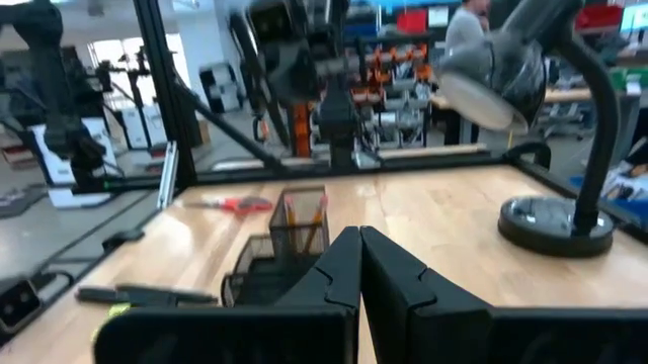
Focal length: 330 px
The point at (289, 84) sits 0.336 metres from the camera.
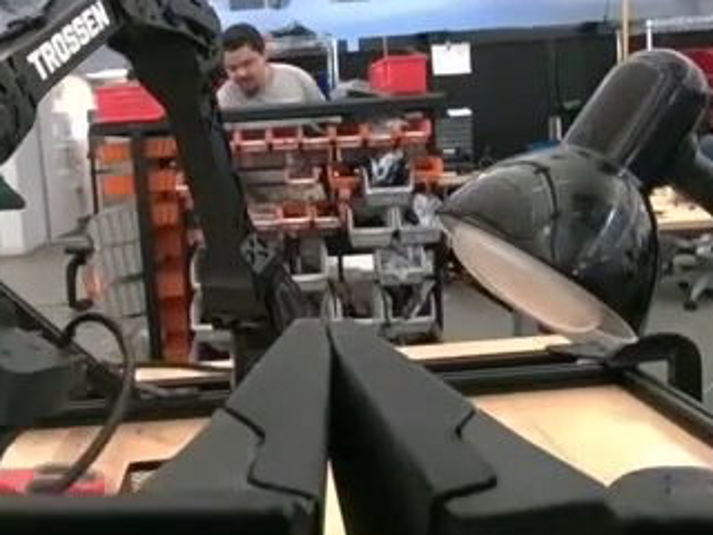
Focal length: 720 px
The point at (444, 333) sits 2.761 metres from the camera.
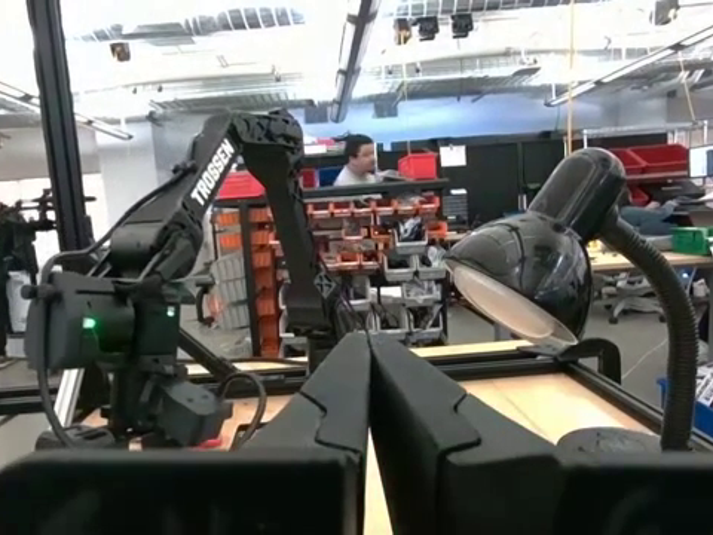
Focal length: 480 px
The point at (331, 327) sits 0.718 metres from the camera.
